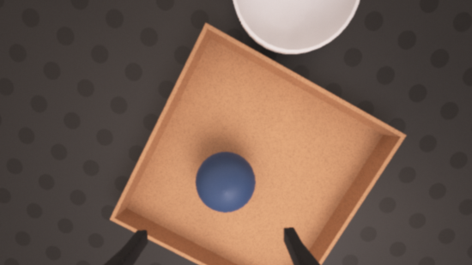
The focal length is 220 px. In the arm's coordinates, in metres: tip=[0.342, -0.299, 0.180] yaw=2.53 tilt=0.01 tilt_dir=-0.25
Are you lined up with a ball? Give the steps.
Ball: pixel (225, 182)
Going straight down, the gripper lands at: (223, 182)
Offset right in the picture ≈ 0.001 m
Offset up in the picture ≈ 0.000 m
Picture right, in the arm's axes = (cos(yaw), sin(yaw)) = (cos(2.53), sin(2.53)) = (-0.819, 0.574)
Picture up, in the arm's axes = (-sin(yaw), cos(yaw)) = (-0.574, -0.819)
Move = offset right * picture right + offset up * picture up = 0.001 * (-0.819, 0.574) + 0.000 * (-0.574, -0.819) = (-0.001, 0.001) m
New position = tip + move = (0.342, -0.299) + (-0.001, 0.001) = (0.341, -0.298) m
Length of the move = sqrt((-0.001)^2 + 0.001^2) = 0.001 m
Lined up (within 0.02 m)? 0.001 < 0.02, so yes
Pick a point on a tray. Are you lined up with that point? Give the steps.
Tray: pixel (286, 152)
Going straight down, the gripper lands at: (223, 182)
Offset right in the picture ≈ 0.075 m
Offset up in the picture ≈ 0.017 m
Picture right, in the arm's axes = (cos(yaw), sin(yaw)) = (cos(2.53), sin(2.53)) = (-0.819, 0.574)
Picture up, in the arm's axes = (-sin(yaw), cos(yaw)) = (-0.574, -0.819)
Move = offset right * picture right + offset up * picture up = 0.075 * (-0.819, 0.574) + 0.017 * (-0.574, -0.819) = (-0.071, 0.029) m
New position = tip + move = (0.342, -0.299) + (-0.071, 0.029) = (0.271, -0.270) m
Length of the move = sqrt((-0.071)^2 + 0.029^2) = 0.077 m
Lined up (within 0.02 m)? 0.077 >= 0.02, so no
